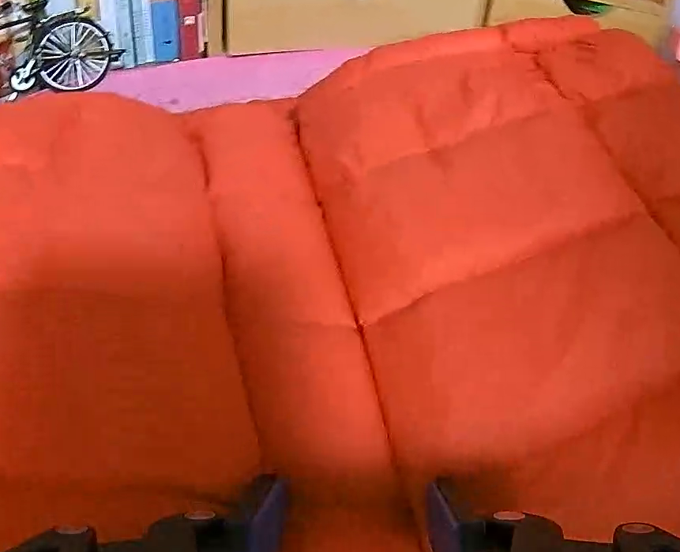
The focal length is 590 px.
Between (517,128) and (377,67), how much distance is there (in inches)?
2.55

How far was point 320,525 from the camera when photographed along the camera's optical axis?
143 mm

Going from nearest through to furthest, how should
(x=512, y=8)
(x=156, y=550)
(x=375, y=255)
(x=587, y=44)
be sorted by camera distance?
(x=156, y=550), (x=375, y=255), (x=587, y=44), (x=512, y=8)

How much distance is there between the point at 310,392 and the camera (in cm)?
16.6

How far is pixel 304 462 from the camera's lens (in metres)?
0.154

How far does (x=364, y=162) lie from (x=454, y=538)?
14.2 centimetres

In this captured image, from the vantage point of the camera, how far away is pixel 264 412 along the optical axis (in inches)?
6.35

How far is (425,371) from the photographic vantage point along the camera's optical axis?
0.162 meters

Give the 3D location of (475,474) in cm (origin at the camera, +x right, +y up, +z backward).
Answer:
(3.4, -4.9, -13.9)

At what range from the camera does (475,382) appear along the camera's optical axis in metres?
0.153

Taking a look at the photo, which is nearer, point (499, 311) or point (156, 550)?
point (156, 550)

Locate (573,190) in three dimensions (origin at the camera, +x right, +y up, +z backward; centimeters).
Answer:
(7.6, 3.0, -18.3)

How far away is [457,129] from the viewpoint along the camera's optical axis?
0.207 m

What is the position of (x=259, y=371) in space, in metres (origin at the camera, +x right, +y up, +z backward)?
(-0.023, -0.027, -0.169)

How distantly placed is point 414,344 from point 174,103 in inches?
12.33

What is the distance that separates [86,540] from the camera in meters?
0.080

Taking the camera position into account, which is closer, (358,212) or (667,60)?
(358,212)

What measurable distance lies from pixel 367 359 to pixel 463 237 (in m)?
0.048

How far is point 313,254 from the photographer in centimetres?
19.6

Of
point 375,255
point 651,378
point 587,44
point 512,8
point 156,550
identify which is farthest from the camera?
point 512,8

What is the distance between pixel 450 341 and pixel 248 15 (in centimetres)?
37.8

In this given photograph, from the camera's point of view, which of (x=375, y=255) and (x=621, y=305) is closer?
(x=621, y=305)

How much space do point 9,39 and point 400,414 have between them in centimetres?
44.7
